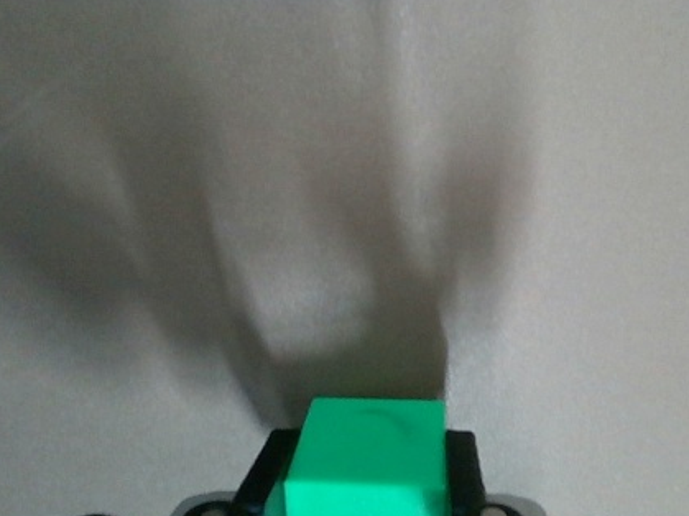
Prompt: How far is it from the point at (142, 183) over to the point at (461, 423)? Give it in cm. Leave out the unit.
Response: 10.5

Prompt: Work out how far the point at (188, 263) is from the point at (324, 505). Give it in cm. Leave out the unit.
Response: 6.4

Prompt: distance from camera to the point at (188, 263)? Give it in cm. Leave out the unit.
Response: 15.7

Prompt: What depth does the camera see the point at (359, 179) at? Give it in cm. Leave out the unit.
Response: 15.0

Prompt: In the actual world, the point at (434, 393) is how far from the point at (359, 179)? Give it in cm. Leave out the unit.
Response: 6.4

